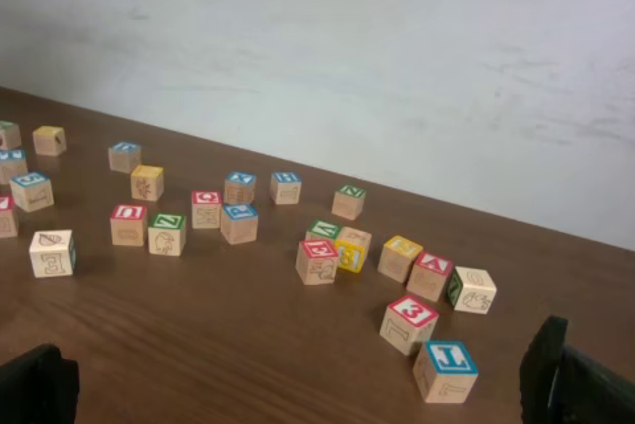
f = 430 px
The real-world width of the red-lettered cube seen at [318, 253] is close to 39 millimeters.
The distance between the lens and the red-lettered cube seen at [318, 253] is 395 millimeters.
